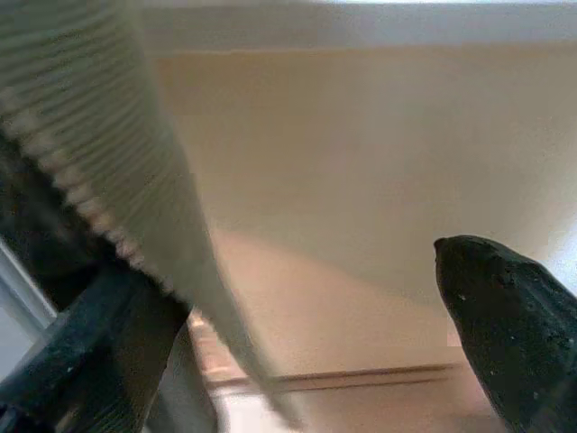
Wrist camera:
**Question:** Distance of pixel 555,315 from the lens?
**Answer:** 6.2cm

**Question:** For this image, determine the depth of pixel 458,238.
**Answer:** 9.2cm

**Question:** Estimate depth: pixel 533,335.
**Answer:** 6.4cm

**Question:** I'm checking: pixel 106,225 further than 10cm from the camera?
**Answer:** nope

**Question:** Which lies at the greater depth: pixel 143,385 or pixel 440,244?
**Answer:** pixel 440,244

